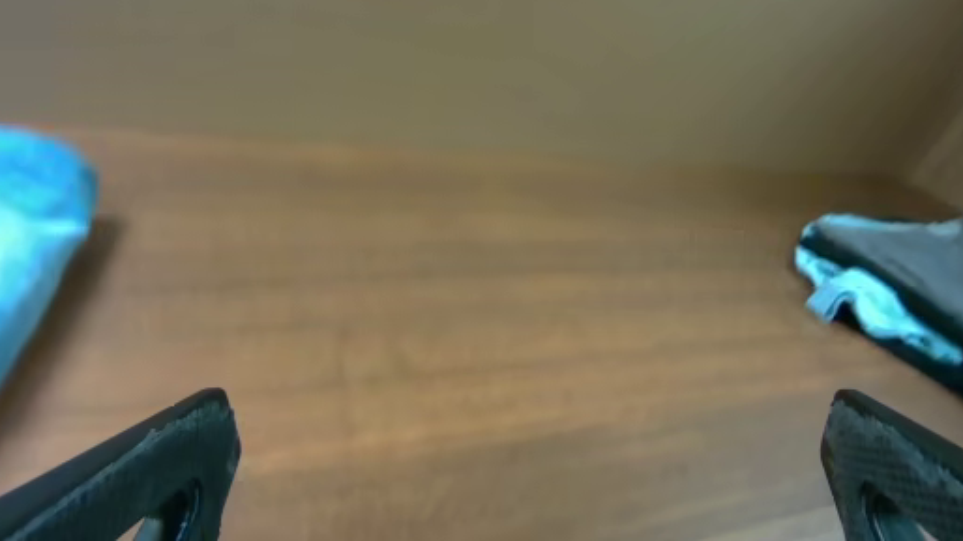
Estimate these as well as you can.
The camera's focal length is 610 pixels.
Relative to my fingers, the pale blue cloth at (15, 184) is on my left.
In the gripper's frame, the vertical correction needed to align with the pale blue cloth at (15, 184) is 0.07m down.
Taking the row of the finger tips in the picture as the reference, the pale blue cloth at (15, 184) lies above it.
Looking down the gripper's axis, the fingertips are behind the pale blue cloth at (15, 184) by 0.24m.
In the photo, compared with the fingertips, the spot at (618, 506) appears lower.
